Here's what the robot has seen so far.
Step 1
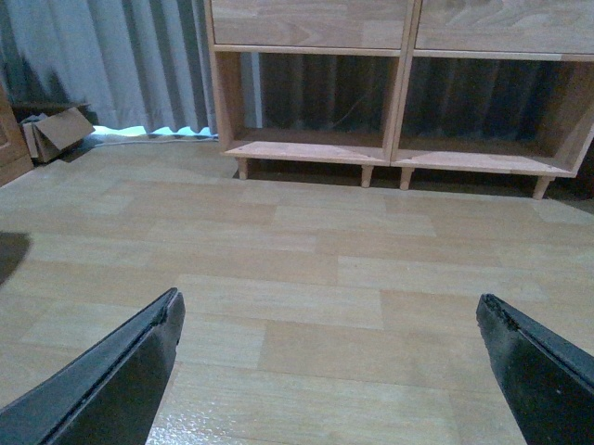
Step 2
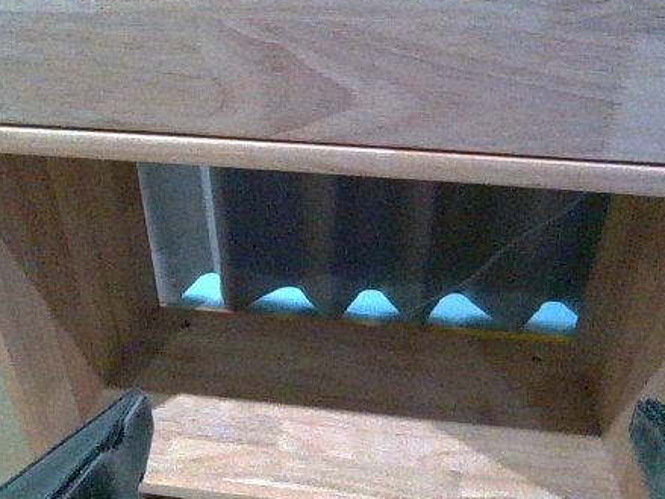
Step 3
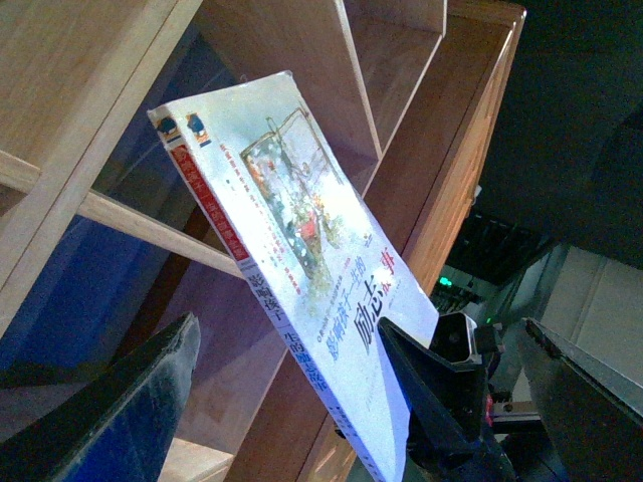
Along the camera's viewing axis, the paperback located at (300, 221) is 23 centimeters out.
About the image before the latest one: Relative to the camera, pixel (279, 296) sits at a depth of 88 centimeters.
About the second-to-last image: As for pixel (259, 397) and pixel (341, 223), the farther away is pixel (341, 223).
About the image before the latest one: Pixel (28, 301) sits 52 centimeters from the camera.
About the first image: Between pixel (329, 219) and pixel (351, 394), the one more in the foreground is pixel (351, 394).
